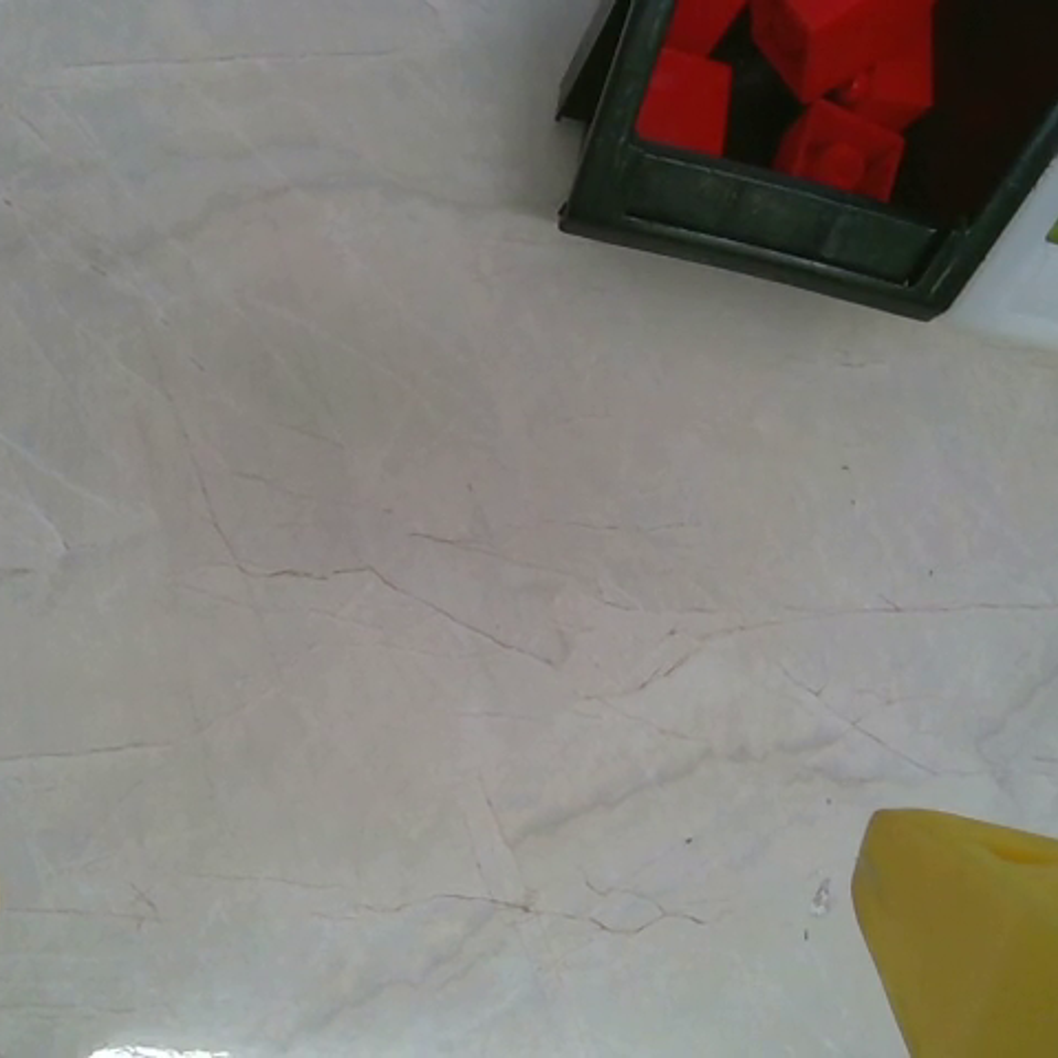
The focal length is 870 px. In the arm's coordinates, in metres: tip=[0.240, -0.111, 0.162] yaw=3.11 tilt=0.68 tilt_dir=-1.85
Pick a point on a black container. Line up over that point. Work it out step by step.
Black container: pixel (1017, 60)
Going straight down, the gripper lands at: (311, 770)
Gap right in the image: about 0.182 m
Gap up in the image: about 0.188 m
Image right, in the arm's axes = (cos(yaw), sin(yaw)) = (cos(3.11), sin(3.11)) = (-1.000, 0.032)
Image up, in the arm's axes = (-sin(yaw), cos(yaw)) = (-0.032, -1.000)
Move = gap right * image right + gap up * image up = 0.182 * (-1.000, 0.032) + 0.188 * (-0.032, -1.000) = (-0.188, -0.182) m
Target = tip + move = (0.240, -0.111) + (-0.188, -0.182) = (0.052, -0.293) m
Distance to move = sqrt((-0.188)^2 + (-0.182)^2) = 0.262 m
Lined up before moving (within 0.02 m)? 0.262 >= 0.02, so no
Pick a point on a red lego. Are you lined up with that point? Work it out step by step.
Red lego: pixel (836, 148)
Going straight down, the gripper lands at: (311, 770)
Gap right in the image: about 0.156 m
Gap up in the image: about 0.185 m
Image right, in the arm's axes = (cos(yaw), sin(yaw)) = (cos(3.11), sin(3.11)) = (-1.000, 0.032)
Image up, in the arm's axes = (-sin(yaw), cos(yaw)) = (-0.032, -1.000)
Move = gap right * image right + gap up * image up = 0.156 * (-1.000, 0.032) + 0.185 * (-0.032, -1.000) = (-0.162, -0.180) m
Target = tip + move = (0.240, -0.111) + (-0.162, -0.180) = (0.078, -0.291) m
Distance to move = sqrt((-0.162)^2 + (-0.180)^2) = 0.242 m
Lined up (within 0.02 m)? 0.242 >= 0.02, so no
